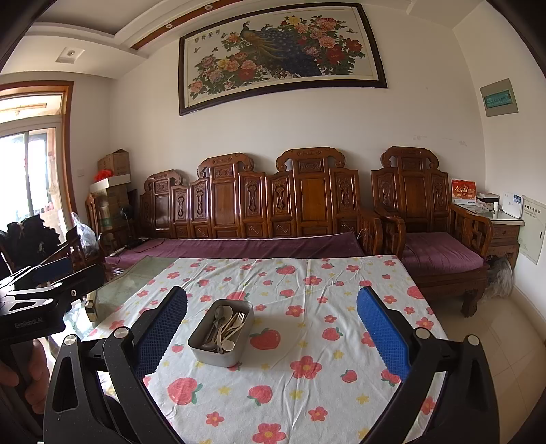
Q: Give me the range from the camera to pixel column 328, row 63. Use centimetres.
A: 122
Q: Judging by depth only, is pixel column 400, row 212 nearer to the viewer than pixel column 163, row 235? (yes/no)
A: yes
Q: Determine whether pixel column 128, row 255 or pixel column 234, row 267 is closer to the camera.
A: pixel column 234, row 267
